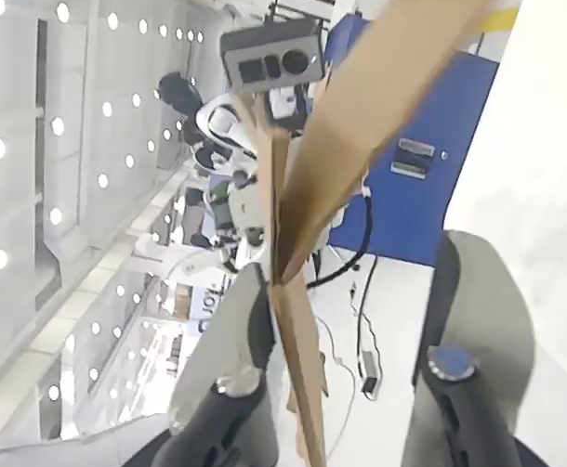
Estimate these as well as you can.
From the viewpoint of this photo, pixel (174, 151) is 7254 mm away.
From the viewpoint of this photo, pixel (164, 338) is 6038 mm away.
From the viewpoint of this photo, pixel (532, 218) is 446 mm away.
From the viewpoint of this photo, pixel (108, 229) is 6394 mm away.
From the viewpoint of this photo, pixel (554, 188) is 424 mm away.
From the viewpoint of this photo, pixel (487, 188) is 543 mm away.
